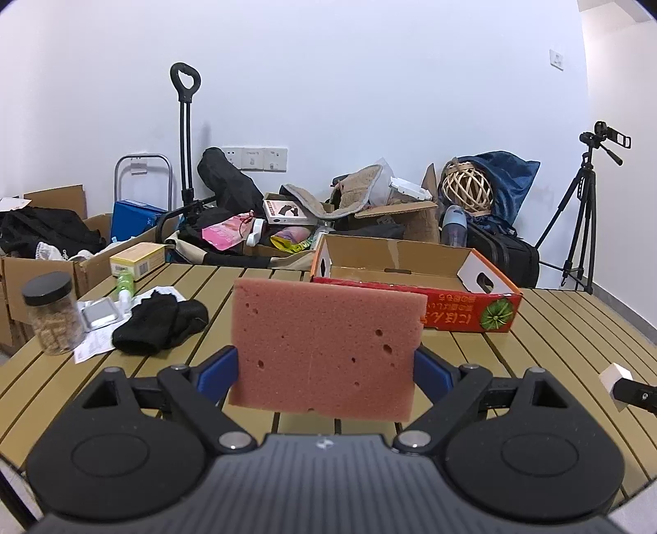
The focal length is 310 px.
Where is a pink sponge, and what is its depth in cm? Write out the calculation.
Location: (329, 347)
Edge pixels: (231, 341), (413, 359)
Size in pixels = √((413 − 231)² + (359 − 341)²) = 183 px
True size ≈ 9.1 cm
Depth = focal length × true size / size in pixels = 310 × 9.1 / 183 = 15.4 cm
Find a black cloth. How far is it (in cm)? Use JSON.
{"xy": [162, 325], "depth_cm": 34.7}
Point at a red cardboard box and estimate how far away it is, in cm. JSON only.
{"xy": [415, 271], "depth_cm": 64.6}
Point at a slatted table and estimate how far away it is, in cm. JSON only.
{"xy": [554, 349], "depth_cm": 38.9}
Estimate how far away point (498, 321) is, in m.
0.43
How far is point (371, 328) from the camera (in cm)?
14.3
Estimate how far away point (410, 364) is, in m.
0.14
